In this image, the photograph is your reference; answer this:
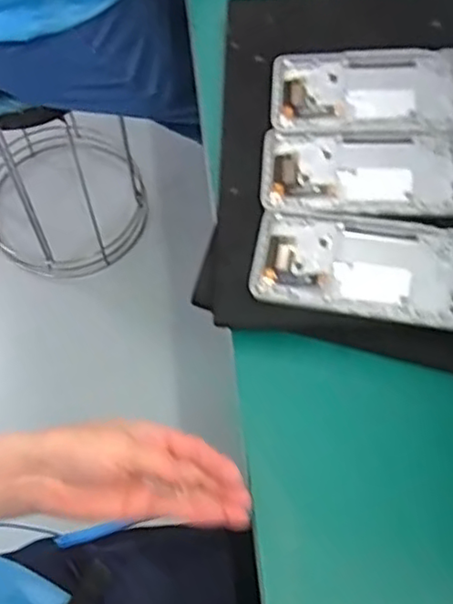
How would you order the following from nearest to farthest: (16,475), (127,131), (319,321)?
(16,475), (319,321), (127,131)

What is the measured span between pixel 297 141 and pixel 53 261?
83.7cm

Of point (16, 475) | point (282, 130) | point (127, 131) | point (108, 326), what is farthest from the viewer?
point (108, 326)

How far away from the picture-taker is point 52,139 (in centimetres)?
141.5

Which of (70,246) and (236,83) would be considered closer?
(236,83)

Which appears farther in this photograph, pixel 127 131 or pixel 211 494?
pixel 127 131

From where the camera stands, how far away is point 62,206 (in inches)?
54.95

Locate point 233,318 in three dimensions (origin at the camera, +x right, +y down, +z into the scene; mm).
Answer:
(5, 15, 502)

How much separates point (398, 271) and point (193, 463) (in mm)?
217

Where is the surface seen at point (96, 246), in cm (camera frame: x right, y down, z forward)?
(-27.9, -11.2, 135.7)

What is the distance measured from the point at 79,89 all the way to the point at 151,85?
98mm

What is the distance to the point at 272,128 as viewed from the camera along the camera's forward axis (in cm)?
56.6

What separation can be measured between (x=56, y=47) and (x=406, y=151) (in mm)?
501

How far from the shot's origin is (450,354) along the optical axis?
500 millimetres

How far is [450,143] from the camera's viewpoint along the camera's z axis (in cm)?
53.8

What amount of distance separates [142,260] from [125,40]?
0.720m

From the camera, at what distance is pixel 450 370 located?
1.690 feet

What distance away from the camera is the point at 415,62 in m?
0.575

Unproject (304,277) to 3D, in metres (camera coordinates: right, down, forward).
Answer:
(0.061, -0.016, 0.503)

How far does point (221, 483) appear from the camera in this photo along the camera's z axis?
0.456 meters

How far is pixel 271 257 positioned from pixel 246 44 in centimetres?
21.8

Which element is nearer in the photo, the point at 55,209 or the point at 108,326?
the point at 55,209

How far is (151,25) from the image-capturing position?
85.9cm
